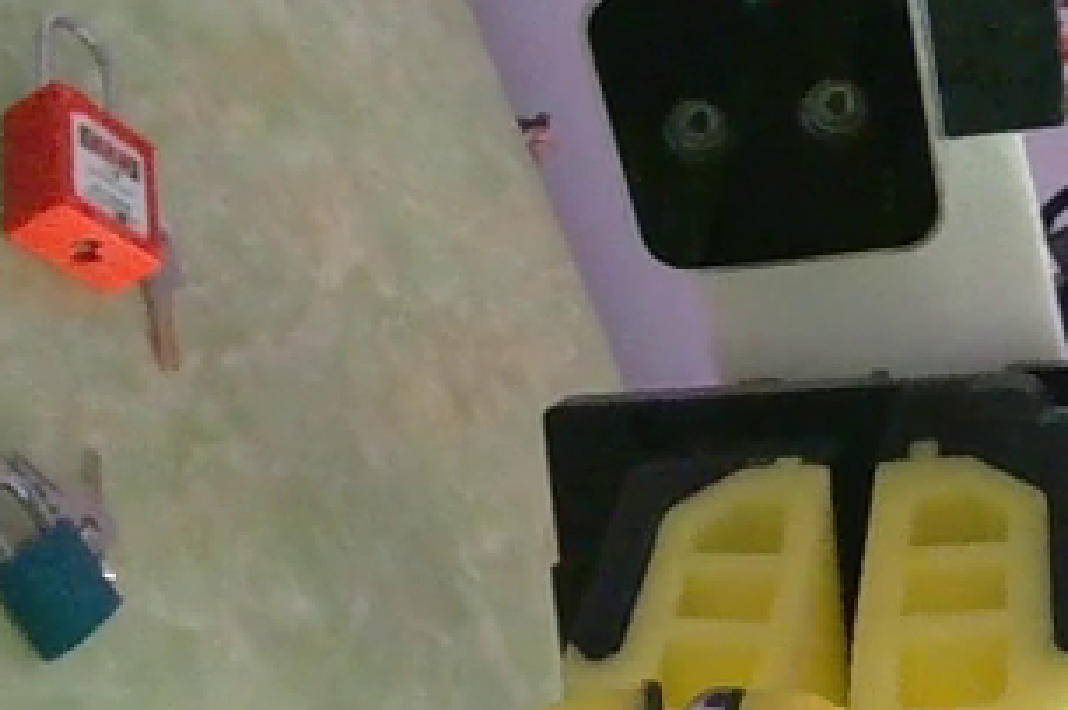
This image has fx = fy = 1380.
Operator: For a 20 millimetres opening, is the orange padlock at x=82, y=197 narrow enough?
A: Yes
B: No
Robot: B
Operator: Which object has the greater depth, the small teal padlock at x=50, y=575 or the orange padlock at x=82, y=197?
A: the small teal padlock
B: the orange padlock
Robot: B
